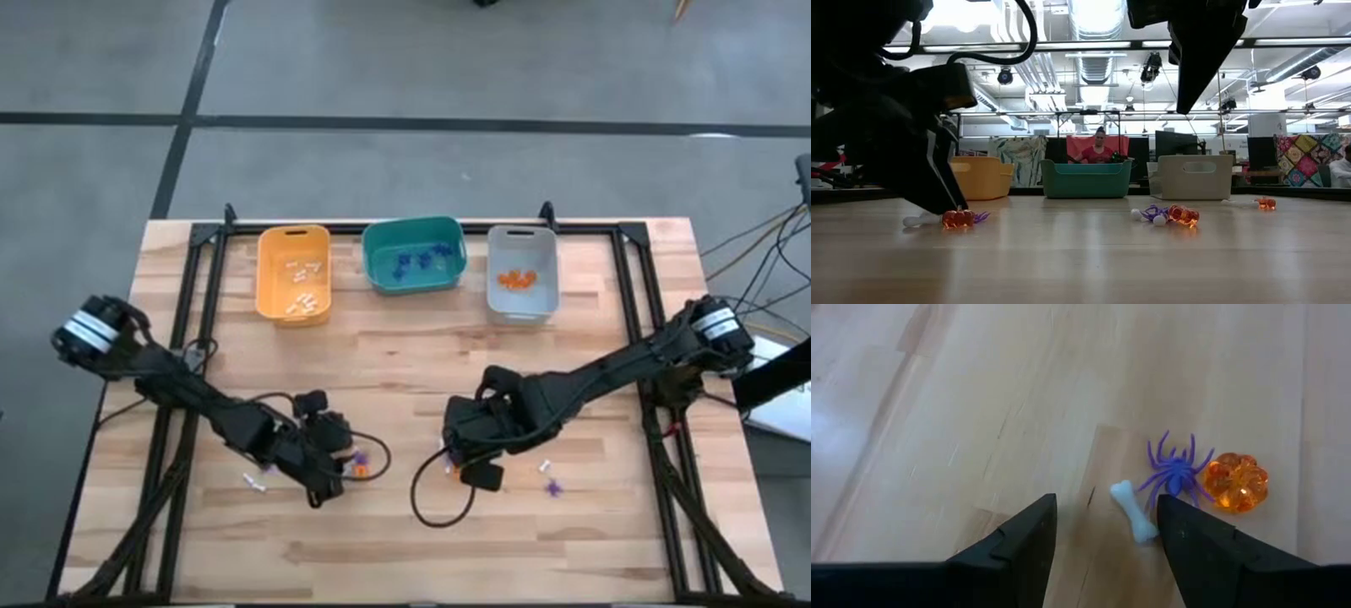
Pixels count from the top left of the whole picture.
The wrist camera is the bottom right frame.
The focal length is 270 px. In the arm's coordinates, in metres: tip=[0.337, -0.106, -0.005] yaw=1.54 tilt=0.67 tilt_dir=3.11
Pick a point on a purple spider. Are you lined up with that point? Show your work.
Purple spider: at (1176, 468)
Spot straight below the gripper: (1108, 506)
Gap right in the picture ≈ 0.029 m
Gap up in the picture ≈ 0.015 m
Picture right, in the arm's axes = (cos(yaw), sin(yaw)) = (cos(1.54), sin(1.54)) = (0.031, 1.000)
Picture up, in the arm's axes = (-sin(yaw), cos(yaw)) = (-1.000, 0.031)
Move = gap right × picture right + gap up × picture up = 0.029 × (0.031, 1.000) + 0.015 × (-1.000, 0.031) = (-0.014, 0.029) m
New position = tip + move = (0.337, -0.106) + (-0.014, 0.029) = (0.323, -0.077) m
Length of the move = √((-0.014)² + 0.029²) = 0.032 m
Lined up (within 0.02 m)? 0.032 ≥ 0.02, so no
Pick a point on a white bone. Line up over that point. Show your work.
White bone: at (1133, 511)
Spot straight below the gripper: (1108, 506)
Gap right in the picture ≈ 0.010 m
Gap up in the picture ≈ -0.003 m
Picture right, in the arm's axes = (cos(yaw), sin(yaw)) = (cos(1.54), sin(1.54)) = (0.031, 1.000)
Picture up, in the arm's axes = (-sin(yaw), cos(yaw)) = (-1.000, 0.031)
Move = gap right × picture right + gap up × picture up = 0.010 × (0.031, 1.000) + (-0.003) × (-1.000, 0.031) = (0.003, 0.010) m
New position = tip + move = (0.337, -0.106) + (0.003, 0.010) = (0.340, -0.096) m
Length of the move = √(0.003² + 0.010²) = 0.010 m
Lined up to begin with (within 0.02 m)? 0.010 < 0.02, so yes
